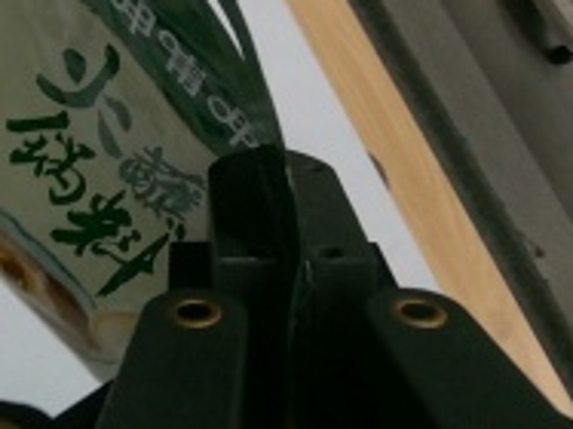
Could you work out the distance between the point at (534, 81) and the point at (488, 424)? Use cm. about 187.1 cm
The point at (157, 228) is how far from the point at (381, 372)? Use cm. about 8.5 cm
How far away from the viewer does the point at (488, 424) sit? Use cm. about 5.9 cm
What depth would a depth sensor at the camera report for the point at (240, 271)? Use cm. about 8.2 cm
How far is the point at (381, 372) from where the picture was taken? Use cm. about 6.8 cm
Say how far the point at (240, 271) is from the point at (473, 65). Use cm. about 168.9 cm
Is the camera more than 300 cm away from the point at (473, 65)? no
